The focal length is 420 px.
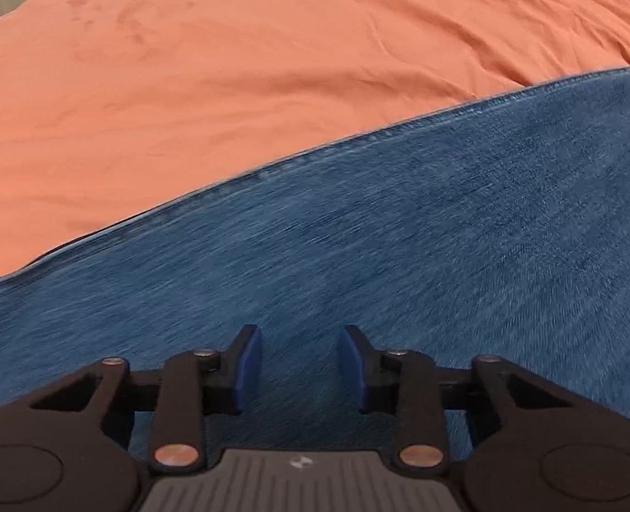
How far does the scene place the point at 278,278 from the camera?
19.3 cm

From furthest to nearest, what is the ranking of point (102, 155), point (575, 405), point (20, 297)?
point (102, 155) → point (20, 297) → point (575, 405)

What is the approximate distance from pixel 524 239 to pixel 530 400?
0.138 m

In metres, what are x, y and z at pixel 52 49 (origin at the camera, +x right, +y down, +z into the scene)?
(-0.286, -0.221, 0.345)

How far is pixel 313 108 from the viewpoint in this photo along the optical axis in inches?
10.29

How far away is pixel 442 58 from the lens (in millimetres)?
295

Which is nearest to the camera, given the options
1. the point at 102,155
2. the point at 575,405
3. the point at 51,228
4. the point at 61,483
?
the point at 61,483

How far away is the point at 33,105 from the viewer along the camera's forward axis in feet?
0.934

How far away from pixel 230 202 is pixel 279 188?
0.028 metres

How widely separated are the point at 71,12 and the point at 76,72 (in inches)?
7.90

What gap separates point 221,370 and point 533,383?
0.249 ft

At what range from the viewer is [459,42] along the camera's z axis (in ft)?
1.027

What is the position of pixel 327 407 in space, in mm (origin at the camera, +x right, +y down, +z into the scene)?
(5, 60, 158)

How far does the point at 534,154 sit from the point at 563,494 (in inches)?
9.28

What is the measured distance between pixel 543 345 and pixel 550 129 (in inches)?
6.37

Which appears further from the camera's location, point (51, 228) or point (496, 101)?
point (496, 101)

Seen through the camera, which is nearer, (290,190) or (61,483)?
(61,483)

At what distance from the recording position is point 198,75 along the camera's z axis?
0.284m

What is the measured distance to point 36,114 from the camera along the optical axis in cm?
27.7

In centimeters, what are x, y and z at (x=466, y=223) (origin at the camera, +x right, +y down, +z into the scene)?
(7.9, -1.6, 20.6)

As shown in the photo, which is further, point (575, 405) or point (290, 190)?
point (290, 190)

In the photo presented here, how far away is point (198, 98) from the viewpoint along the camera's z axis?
0.271m

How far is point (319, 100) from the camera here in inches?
10.46
